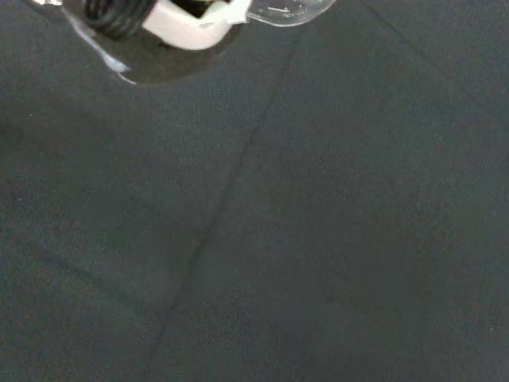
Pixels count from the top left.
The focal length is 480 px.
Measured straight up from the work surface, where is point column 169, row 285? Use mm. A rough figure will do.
0 mm.
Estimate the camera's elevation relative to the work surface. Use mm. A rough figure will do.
322 mm.
